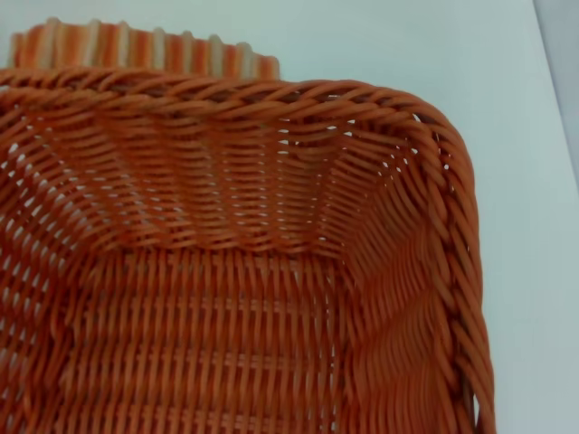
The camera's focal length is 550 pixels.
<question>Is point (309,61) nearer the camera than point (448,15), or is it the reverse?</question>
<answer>Point (309,61) is nearer the lens.</answer>
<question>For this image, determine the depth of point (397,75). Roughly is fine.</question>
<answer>39 centimetres.</answer>
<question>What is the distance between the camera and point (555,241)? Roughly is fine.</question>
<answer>It's 35 centimetres away.</answer>
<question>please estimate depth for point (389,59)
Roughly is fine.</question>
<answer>Roughly 39 centimetres.</answer>
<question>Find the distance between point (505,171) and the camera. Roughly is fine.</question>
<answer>It's 38 centimetres away.</answer>
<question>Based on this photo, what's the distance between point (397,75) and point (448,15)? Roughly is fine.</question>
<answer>They're about 8 centimetres apart.</answer>
